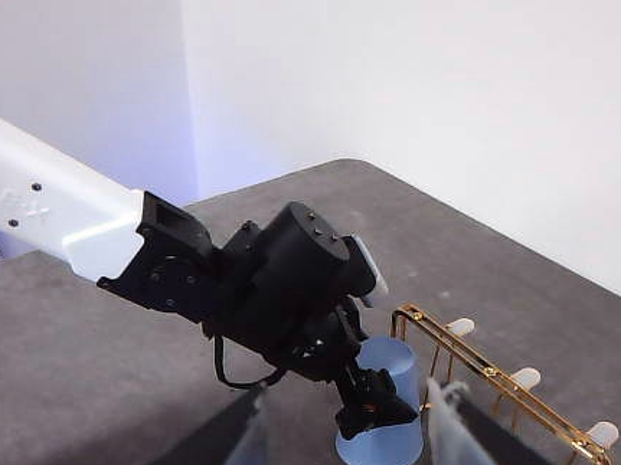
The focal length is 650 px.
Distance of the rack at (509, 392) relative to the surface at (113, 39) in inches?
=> 46.5 inches
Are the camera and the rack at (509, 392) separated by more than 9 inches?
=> Yes
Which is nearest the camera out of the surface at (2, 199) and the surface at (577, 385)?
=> The surface at (2, 199)
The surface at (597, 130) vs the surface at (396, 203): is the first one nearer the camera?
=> Yes
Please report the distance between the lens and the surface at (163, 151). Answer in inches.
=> 63.1 inches
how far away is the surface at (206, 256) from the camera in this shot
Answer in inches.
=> 17.1 inches
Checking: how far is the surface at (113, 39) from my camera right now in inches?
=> 55.1 inches
